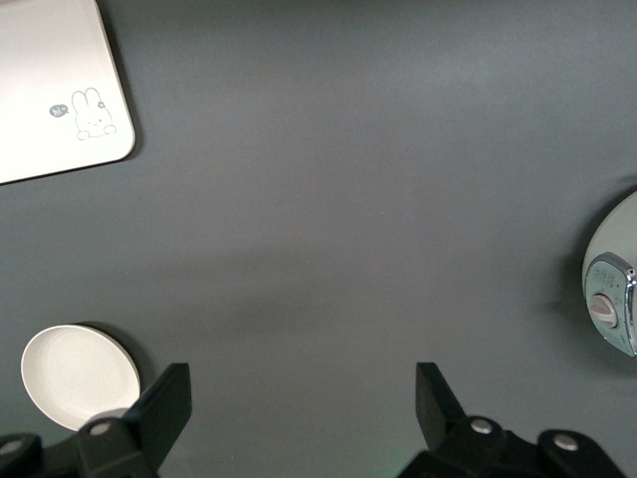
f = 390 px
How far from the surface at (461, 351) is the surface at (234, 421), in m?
0.388 m
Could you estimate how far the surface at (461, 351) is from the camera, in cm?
57.2 cm
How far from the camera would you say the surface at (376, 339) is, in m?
0.579 m
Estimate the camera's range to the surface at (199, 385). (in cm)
63.1 cm
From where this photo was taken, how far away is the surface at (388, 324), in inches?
22.5 in
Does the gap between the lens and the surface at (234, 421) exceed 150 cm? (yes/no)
no
